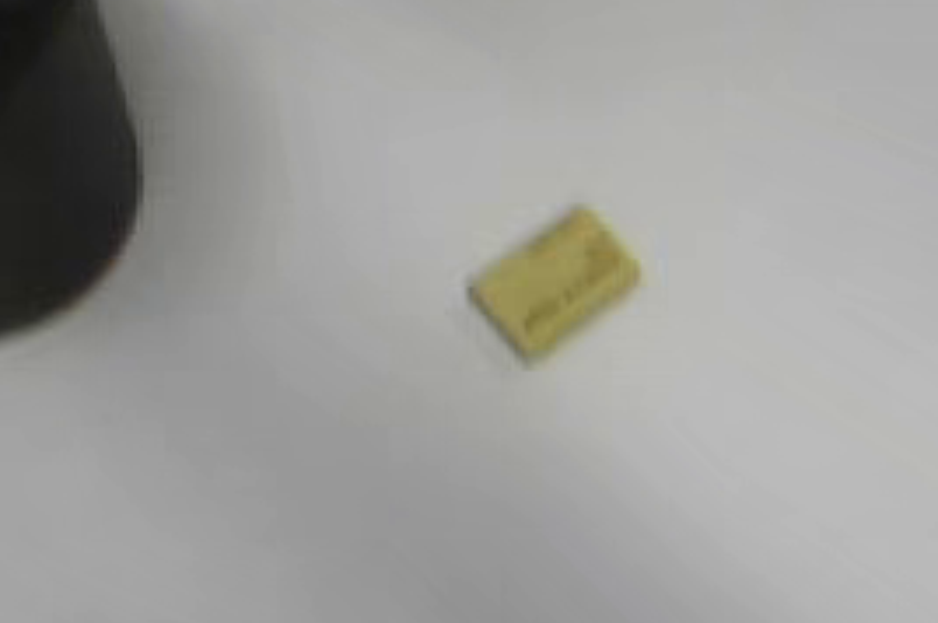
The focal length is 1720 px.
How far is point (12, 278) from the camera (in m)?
0.326
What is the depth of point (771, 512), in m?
0.373
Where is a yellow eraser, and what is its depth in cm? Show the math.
Pixel: (572, 271)
Endpoints: (498, 326), (615, 237)
Apparent span = sqrt((615 - 498)^2 + (326 - 237)^2) = 147 px
True span ≈ 3.3 cm
Depth = focal length * true span / apparent span = 1720 * 3.3 / 147 = 38.6 cm
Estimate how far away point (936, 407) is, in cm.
38.9
